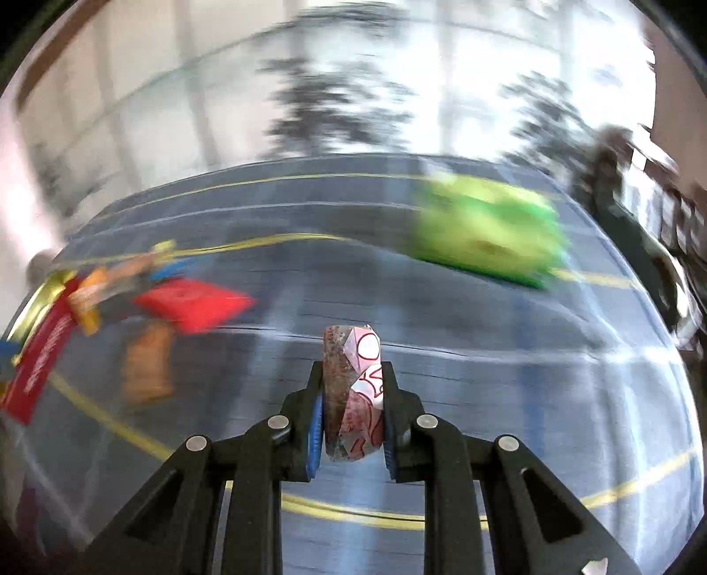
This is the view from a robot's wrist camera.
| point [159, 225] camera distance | 390 mm |
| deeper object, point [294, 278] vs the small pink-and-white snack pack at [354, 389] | point [294, 278] |
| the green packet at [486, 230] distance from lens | 196 mm |
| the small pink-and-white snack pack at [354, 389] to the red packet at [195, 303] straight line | 186 mm |
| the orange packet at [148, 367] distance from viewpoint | 184 mm |
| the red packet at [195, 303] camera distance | 214 mm |
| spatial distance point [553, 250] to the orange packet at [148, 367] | 357 mm |
